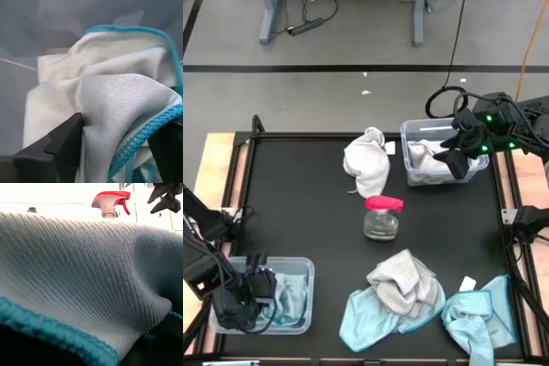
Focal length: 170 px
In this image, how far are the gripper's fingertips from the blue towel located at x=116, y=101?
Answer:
Roughly 3.4 centimeters.
